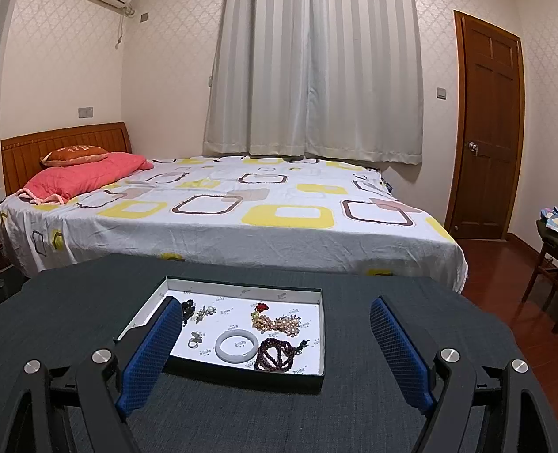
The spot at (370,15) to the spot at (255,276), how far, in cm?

207.1

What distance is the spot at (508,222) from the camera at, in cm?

197.3

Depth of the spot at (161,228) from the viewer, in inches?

29.8

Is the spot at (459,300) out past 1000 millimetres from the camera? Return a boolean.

False

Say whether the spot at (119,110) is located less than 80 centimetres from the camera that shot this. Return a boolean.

False

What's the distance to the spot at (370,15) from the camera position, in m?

1.521

